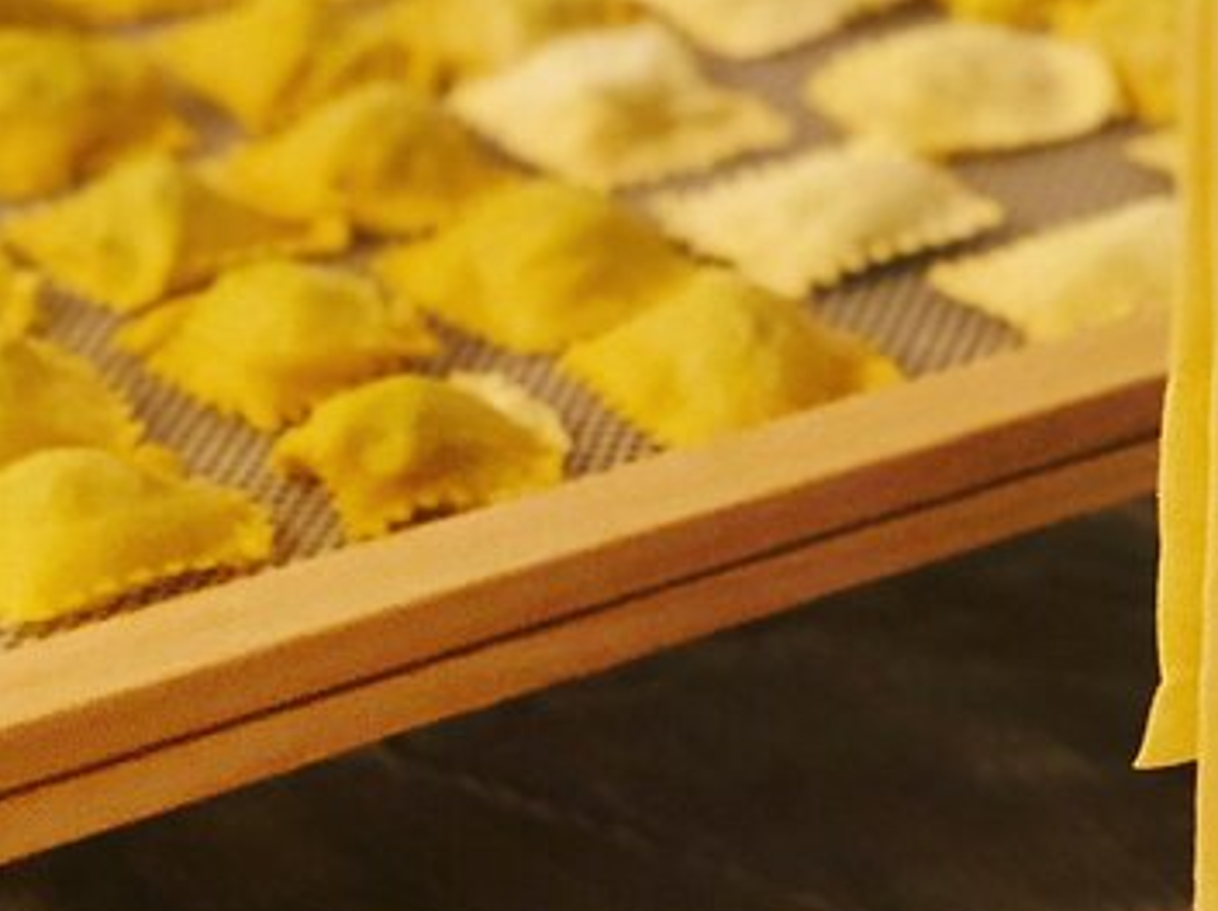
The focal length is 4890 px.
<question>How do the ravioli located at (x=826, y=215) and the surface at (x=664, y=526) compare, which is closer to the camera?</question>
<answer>surface at (x=664, y=526)</answer>
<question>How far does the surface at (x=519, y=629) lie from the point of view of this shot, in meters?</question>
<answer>0.656</answer>
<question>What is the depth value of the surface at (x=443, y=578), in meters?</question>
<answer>0.650</answer>
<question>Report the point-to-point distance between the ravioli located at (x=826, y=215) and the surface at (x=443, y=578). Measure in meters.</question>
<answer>0.131</answer>
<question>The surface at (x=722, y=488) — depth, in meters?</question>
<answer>0.670</answer>
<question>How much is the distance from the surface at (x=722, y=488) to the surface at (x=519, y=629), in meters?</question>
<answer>0.035</answer>
